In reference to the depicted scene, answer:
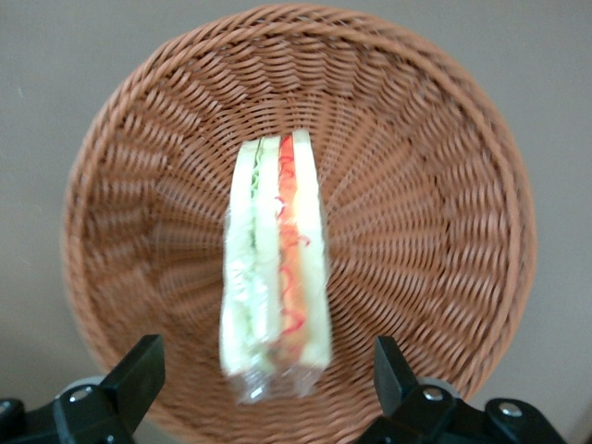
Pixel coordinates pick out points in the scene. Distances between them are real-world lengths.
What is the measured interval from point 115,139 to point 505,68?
0.276 meters

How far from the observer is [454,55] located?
0.858 feet

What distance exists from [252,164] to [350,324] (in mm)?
141

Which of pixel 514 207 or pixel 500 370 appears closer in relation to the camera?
pixel 514 207

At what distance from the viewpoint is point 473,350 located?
0.778 feet

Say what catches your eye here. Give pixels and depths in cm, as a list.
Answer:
- basket (425,204): 26.1 cm
- sandwich (277,268): 17.0 cm

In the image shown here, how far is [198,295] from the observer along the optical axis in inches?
10.54

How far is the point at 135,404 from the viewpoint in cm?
12.3

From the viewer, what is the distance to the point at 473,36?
0.854ft

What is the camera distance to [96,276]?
0.762 ft

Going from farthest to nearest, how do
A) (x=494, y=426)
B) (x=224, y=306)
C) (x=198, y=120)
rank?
1. (x=198, y=120)
2. (x=224, y=306)
3. (x=494, y=426)

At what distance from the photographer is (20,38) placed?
10.08 inches

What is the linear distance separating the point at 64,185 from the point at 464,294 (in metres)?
0.303

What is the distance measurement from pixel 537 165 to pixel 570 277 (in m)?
0.092

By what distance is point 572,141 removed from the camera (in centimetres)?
26.9

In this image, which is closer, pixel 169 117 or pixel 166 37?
pixel 169 117

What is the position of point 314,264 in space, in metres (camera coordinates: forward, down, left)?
(0.176, 0.018, -0.008)

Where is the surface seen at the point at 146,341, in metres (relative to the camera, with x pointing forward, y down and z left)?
(0.139, 0.045, 0.059)
